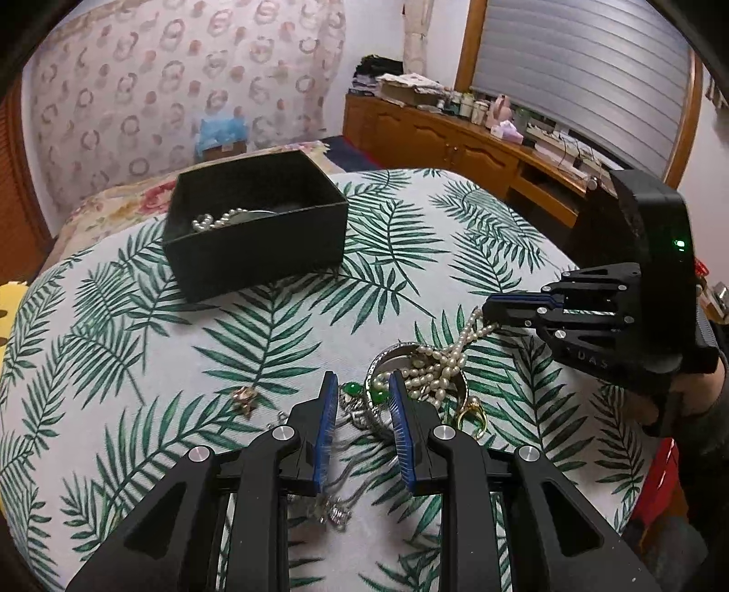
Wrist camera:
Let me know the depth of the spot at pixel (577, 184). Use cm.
85.5 cm
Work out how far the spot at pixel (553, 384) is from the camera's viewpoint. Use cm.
17.0 cm
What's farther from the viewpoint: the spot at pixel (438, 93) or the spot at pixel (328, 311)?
the spot at pixel (438, 93)
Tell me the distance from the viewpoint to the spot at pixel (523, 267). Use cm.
26.0 cm
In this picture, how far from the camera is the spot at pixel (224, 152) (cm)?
141.3 cm
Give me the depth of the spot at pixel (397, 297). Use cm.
20.7 cm
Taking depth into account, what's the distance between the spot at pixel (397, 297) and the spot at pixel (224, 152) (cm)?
180.1 cm
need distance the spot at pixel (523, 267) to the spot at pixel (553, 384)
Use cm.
13.8 cm
